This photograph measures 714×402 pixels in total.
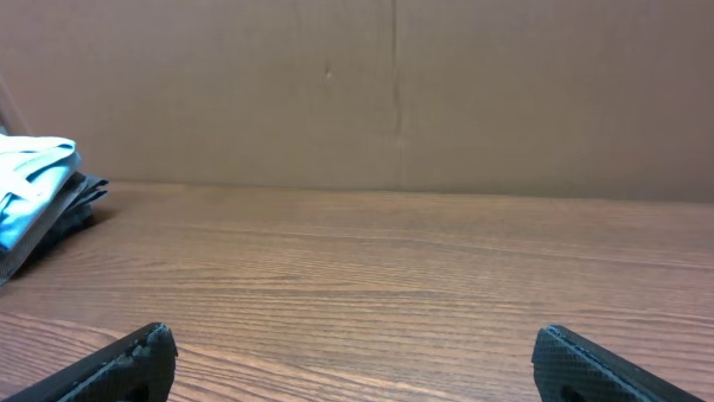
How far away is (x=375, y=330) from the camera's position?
1.178 ft

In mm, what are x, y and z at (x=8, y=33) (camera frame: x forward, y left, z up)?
(707, 648, 311)

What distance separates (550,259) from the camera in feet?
1.44

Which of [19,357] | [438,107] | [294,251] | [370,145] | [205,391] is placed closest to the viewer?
[205,391]

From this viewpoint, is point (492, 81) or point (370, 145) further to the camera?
point (370, 145)

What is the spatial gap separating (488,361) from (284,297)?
0.21 metres

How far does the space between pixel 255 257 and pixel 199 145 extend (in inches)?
12.63

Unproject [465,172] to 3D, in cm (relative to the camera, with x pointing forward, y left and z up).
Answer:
(60.6, -17.0, 4.5)

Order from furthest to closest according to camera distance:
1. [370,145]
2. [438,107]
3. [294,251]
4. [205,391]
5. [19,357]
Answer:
[370,145]
[438,107]
[294,251]
[19,357]
[205,391]

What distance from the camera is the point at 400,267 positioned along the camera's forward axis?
17.67 inches

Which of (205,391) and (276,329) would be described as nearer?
(205,391)

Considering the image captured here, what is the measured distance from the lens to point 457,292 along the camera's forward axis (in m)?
0.40

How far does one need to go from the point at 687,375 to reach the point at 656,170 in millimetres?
345

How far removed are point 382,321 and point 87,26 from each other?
0.70m

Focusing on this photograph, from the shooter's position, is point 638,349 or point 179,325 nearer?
point 638,349

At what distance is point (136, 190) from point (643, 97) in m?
0.86

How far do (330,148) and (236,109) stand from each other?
0.567ft

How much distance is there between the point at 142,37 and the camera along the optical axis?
627 mm

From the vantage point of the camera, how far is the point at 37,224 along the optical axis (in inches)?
20.11

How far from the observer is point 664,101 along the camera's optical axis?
49.5cm

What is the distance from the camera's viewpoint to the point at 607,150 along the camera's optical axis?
54.0cm

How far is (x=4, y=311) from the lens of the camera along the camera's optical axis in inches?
16.83

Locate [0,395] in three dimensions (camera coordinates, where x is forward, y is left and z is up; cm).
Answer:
(32.2, 30.3, -16.6)
